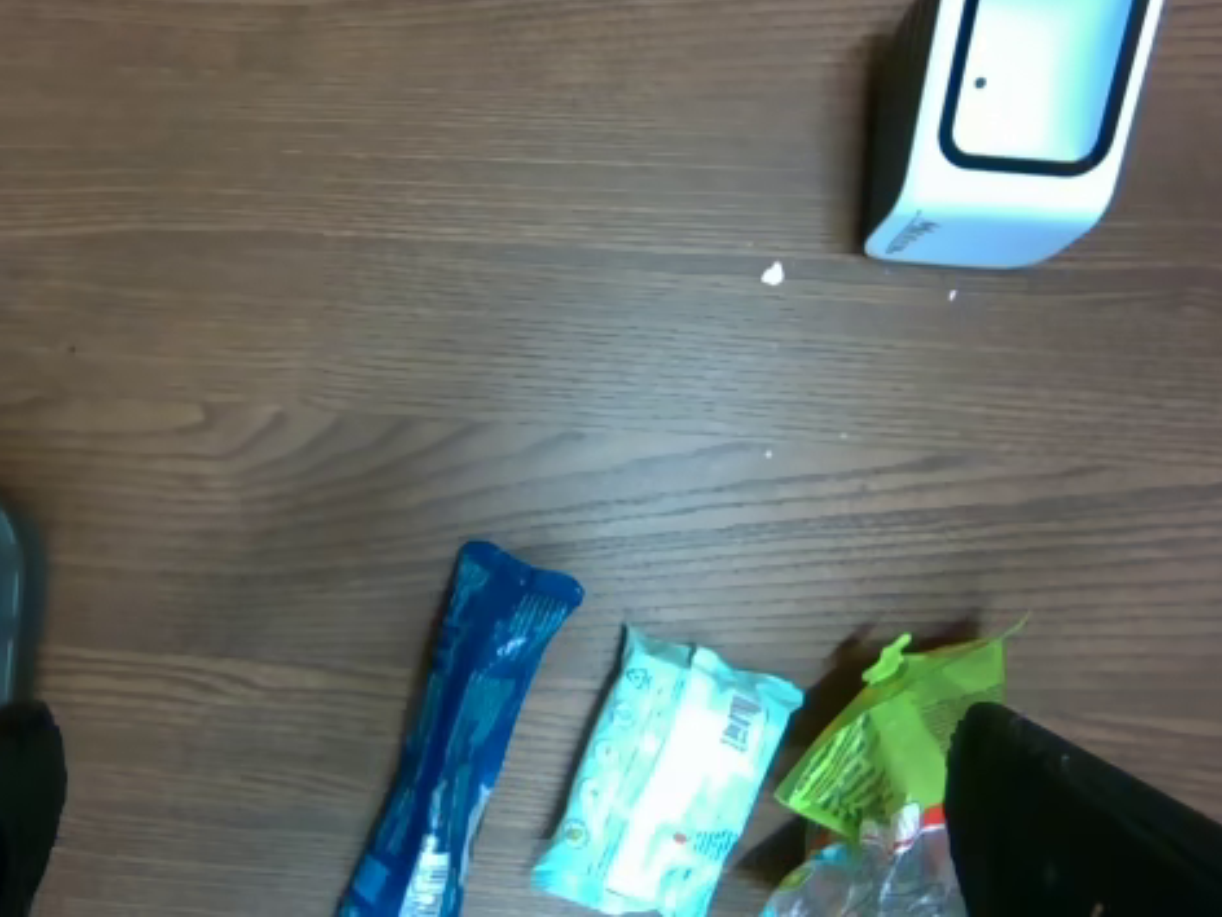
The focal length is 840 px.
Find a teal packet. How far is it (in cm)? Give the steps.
Location: (692, 718)
Edge pixels: (585, 754), (747, 817)
Size in the image = sqrt((747 - 585)^2 + (817 - 754)^2) = 174 px
True size: about 7.5 cm
Distance = focal length * true size / size in the image = 840 * 7.5 / 174 = 36.2 cm
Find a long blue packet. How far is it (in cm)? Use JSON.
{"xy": [516, 602], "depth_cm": 37.7}
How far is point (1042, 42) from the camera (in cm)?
34.1
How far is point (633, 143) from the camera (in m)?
0.42
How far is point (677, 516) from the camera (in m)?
0.41
